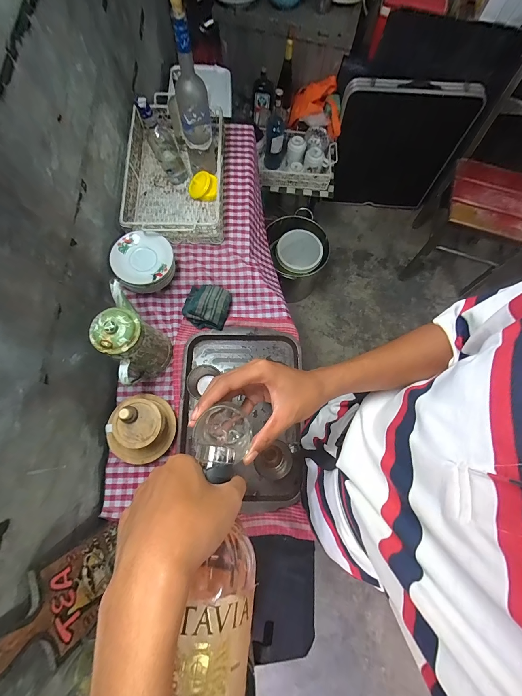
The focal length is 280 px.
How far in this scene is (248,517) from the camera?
0.649 m

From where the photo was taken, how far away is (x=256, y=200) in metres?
0.883

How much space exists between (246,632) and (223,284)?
697 millimetres

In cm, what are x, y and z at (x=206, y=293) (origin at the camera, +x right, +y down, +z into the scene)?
(-14.4, -14.2, 74.6)

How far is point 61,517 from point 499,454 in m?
0.693

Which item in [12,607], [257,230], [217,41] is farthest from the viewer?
[217,41]

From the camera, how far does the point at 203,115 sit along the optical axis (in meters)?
0.681

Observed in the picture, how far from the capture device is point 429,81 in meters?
1.213

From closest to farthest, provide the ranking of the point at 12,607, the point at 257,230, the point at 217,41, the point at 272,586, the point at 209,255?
1. the point at 12,607
2. the point at 272,586
3. the point at 209,255
4. the point at 257,230
5. the point at 217,41

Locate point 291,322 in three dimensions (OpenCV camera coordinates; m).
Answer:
(0.083, -0.070, 0.782)

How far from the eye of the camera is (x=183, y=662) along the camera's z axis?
0.554 feet

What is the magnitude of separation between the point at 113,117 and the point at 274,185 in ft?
2.345

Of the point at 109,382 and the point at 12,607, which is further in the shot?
the point at 109,382

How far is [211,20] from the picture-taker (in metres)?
1.159

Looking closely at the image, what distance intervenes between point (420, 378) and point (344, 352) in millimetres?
1226

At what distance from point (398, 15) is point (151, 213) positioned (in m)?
1.212

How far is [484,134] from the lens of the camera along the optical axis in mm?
1349

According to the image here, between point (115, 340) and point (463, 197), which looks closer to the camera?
point (115, 340)

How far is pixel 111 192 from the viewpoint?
72.3cm

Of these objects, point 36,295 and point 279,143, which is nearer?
point 36,295

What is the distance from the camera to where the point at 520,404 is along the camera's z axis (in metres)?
0.189

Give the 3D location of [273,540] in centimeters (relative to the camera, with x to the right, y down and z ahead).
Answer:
(2.9, 43.2, 63.9)

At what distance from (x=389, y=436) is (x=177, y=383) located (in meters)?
0.542
